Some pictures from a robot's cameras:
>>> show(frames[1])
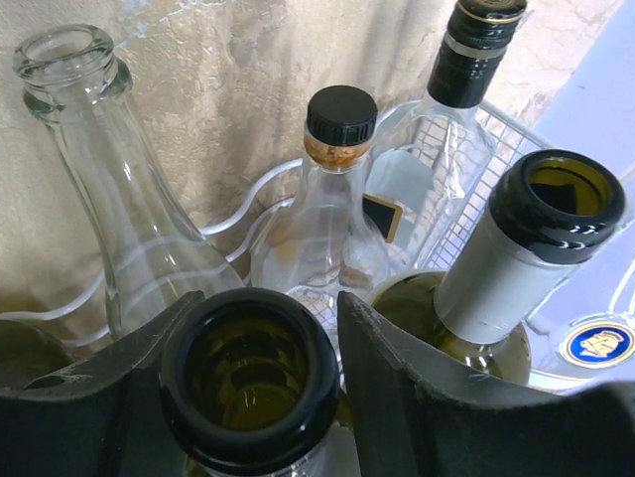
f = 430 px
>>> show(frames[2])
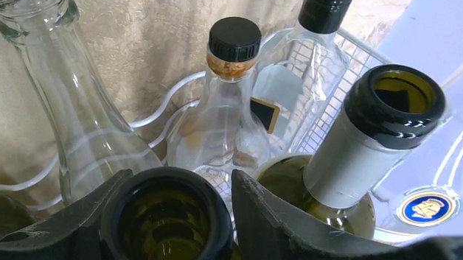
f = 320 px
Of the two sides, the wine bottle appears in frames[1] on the right.
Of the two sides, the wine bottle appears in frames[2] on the right.
